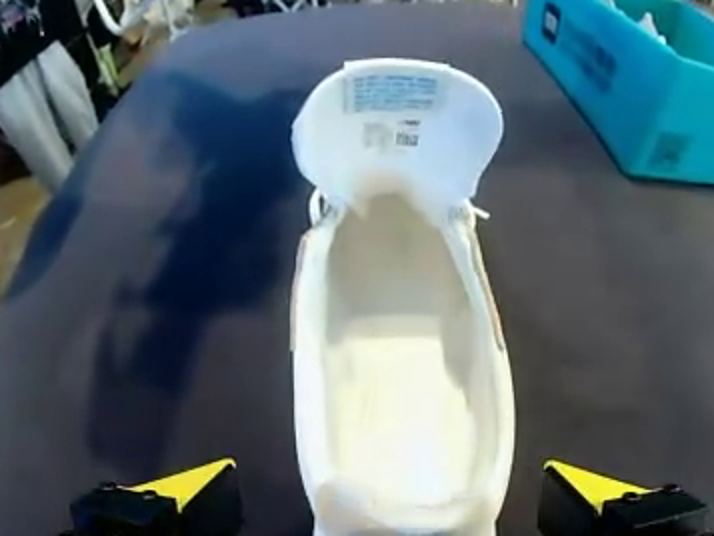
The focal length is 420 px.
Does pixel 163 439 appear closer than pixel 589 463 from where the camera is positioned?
No

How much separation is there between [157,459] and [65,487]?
85mm

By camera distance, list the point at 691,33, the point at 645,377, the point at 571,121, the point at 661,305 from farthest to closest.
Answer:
1. the point at 691,33
2. the point at 571,121
3. the point at 661,305
4. the point at 645,377

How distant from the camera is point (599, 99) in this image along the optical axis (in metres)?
0.378

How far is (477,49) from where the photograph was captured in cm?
54.8

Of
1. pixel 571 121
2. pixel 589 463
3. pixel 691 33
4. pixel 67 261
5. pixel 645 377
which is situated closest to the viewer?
pixel 589 463

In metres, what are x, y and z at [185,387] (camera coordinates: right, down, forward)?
(-0.114, 0.075, 0.253)

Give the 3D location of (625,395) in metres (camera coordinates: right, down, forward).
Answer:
(0.170, 0.077, 0.220)

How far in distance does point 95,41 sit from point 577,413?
136.06 inches

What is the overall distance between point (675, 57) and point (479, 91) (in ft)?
0.888

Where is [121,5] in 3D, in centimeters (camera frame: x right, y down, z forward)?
(-219.7, -247.2, 286.9)

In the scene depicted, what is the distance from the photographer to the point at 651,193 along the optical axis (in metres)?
0.334

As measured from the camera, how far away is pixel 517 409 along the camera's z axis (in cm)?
22.5

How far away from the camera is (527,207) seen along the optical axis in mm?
328

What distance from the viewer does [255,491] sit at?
0.682 ft

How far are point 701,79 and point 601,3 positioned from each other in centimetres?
14.9

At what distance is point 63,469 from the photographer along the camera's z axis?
21.7cm

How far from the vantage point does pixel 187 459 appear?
0.727 ft

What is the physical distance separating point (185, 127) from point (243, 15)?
9.053ft

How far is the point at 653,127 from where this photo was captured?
300mm

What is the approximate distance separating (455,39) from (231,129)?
0.377 metres

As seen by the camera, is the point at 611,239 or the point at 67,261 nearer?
the point at 611,239

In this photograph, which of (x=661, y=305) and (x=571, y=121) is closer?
(x=661, y=305)
